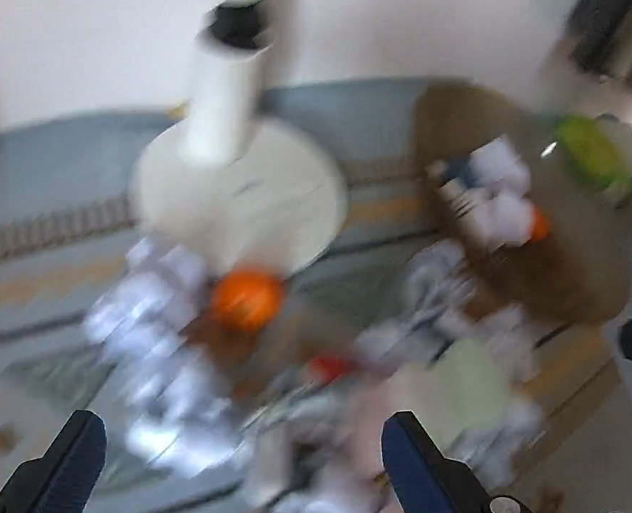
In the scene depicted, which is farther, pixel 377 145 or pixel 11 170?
pixel 377 145

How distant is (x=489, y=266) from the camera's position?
1.001 ft

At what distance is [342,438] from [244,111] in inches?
8.09

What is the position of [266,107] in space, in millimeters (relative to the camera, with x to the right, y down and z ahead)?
(-41, -135, 379)

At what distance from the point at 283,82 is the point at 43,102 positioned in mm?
207

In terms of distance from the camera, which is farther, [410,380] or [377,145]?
[377,145]

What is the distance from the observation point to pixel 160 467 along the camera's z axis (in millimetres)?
204

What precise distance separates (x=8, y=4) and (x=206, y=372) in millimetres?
254

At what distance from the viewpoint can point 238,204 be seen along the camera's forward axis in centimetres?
29.4

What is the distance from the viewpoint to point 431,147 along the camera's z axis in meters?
0.358

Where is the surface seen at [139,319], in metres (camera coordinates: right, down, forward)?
(-0.084, 0.029, 0.195)

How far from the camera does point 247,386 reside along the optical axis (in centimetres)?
24.6

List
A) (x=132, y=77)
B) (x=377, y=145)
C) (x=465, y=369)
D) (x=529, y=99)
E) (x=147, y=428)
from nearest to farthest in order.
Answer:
(x=147, y=428) < (x=465, y=369) < (x=132, y=77) < (x=377, y=145) < (x=529, y=99)

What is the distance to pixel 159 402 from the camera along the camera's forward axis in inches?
7.51

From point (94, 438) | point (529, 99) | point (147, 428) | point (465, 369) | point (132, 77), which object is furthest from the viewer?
point (529, 99)

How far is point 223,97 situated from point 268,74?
0.122m

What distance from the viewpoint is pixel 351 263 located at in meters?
0.320

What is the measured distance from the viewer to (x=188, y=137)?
29.4cm

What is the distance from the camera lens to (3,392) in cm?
19.1

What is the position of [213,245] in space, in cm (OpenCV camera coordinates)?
(-6.4, -0.7, 27.2)

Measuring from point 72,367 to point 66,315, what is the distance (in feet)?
0.110

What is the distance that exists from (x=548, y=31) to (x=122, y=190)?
1.681ft
